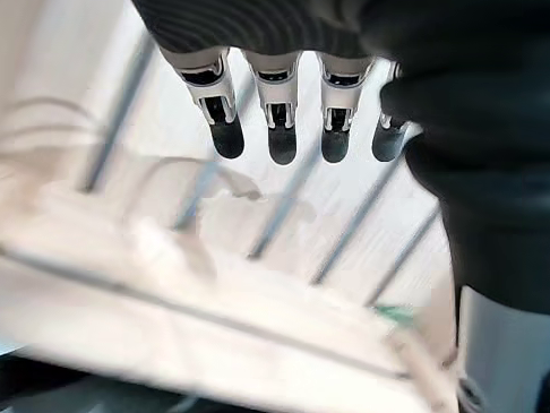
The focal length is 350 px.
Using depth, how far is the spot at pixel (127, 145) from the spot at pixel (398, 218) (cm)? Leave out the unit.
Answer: 24.0
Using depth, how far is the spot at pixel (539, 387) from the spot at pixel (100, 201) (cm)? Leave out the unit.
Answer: 28.1
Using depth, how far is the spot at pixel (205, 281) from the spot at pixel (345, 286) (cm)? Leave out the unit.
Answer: 14.9
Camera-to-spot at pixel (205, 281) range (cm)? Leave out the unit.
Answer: 26.7
